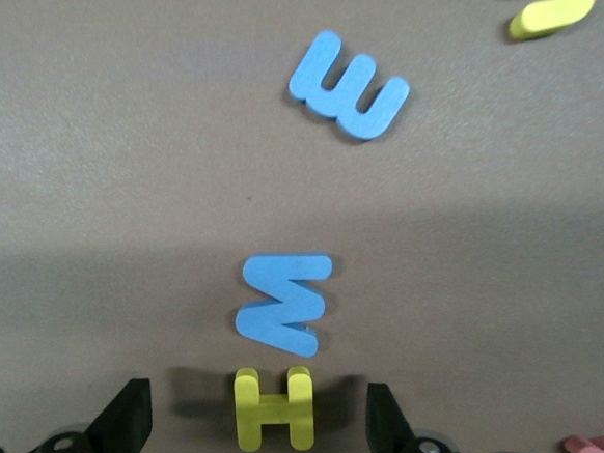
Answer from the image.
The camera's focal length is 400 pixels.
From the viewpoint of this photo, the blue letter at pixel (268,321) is 148 mm away.
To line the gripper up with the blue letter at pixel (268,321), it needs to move 4 mm to the right.
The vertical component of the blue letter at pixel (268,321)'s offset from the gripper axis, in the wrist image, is 38 mm up.
